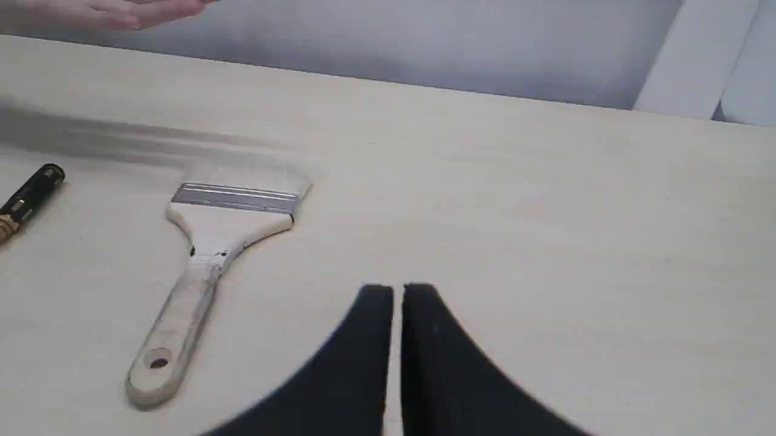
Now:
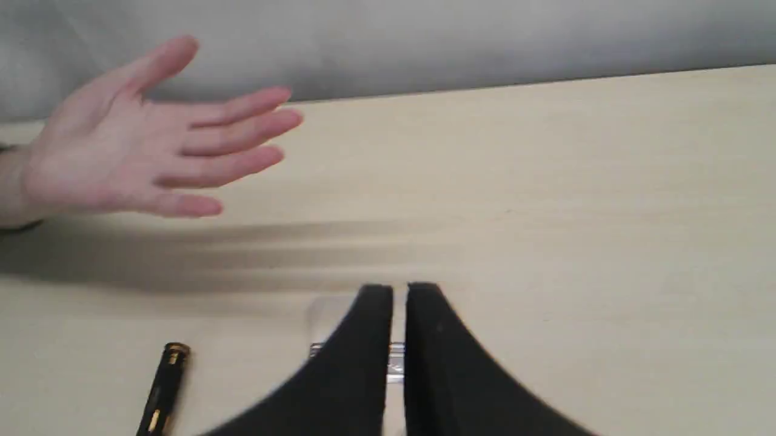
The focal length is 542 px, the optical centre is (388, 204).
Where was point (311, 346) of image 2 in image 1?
[181, 192]
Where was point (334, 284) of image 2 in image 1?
[212, 162]
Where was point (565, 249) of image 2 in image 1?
[405, 170]
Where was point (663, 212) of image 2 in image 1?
[480, 162]
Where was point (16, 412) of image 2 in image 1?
out of view
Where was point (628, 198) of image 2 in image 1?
[457, 152]
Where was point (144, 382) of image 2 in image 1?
[11, 193]
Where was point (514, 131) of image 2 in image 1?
[382, 108]
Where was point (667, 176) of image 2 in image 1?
[486, 146]
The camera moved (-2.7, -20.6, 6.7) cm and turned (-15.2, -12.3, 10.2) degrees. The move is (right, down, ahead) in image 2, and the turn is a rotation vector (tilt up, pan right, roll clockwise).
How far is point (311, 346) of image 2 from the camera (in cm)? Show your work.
Match in image 1: (181, 192)
Lens distortion: small
With the camera's turn undone = (181, 192) rotated by (15.2, 12.3, -10.2) degrees = (290, 76)
Parallax in y = 76 − 346 = -270 px
Pixels from centre = 76 − 204 = -128 px
Depth = (focal length × move down − pixels from centre × move ahead) / parallax = (542 × (-20.6) − (-128) × 6.7) / (-270) = (-11165.2 − (-857.6)) / (-270) = -10307.6 / (-270) = 38.2 cm
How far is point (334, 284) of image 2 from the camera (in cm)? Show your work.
Match in image 1: (212, 162)
Lens distortion: small
With the camera's turn undone = (212, 162) rotated by (15.2, 12.3, -10.2) degrees = (311, 39)
Parallax in y = 39 − 284 = -245 px
Pixels from centre = 39 − 204 = -165 px
Depth = (focal length × move down − pixels from centre × move ahead) / parallax = (542 × (-20.6) − (-165) × 6.7) / (-245) = (-11165.2 − (-1105.5)) / (-245) = -10059.7 / (-245) = 41.1 cm
